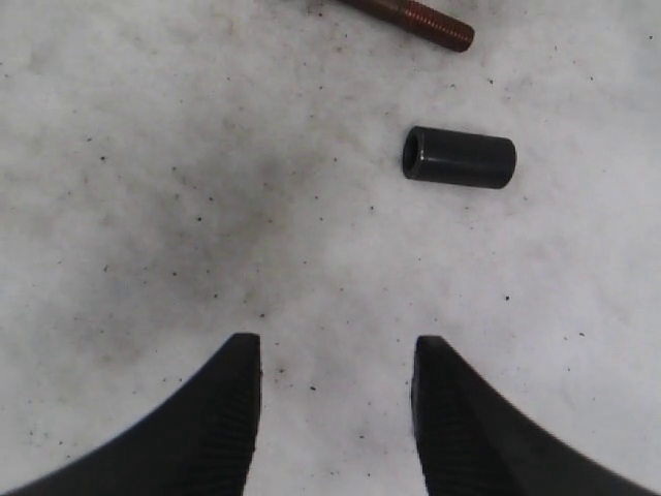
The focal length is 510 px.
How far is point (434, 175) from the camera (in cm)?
16.5
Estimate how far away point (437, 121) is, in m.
0.18
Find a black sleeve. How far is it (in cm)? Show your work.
Position in the image: (460, 157)
Endpoints: (402, 151), (515, 165)
Apparent size = √((515 - 402)² + (165 - 151)²) = 114 px
Actual size ≈ 3.7 cm
Depth = focal length · actual size / apparent size = 510 · 3.7 / 114 = 16.6 cm
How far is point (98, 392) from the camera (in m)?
0.15
